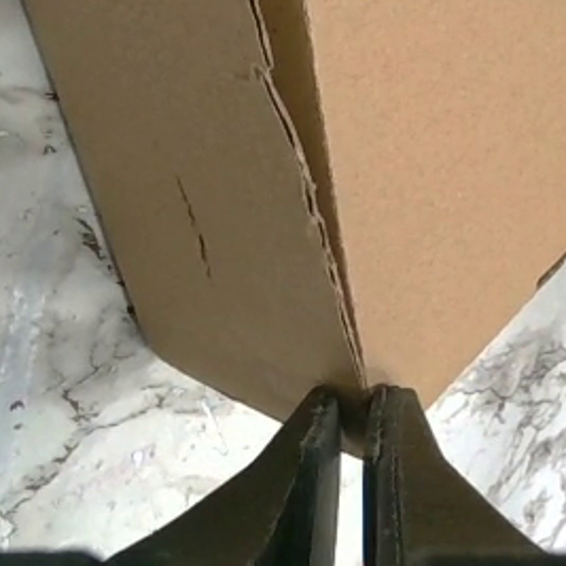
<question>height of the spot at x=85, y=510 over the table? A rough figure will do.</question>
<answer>0 inches</answer>
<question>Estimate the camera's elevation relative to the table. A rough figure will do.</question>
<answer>5 inches</answer>
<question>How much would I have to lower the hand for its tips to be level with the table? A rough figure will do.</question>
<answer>2 inches</answer>
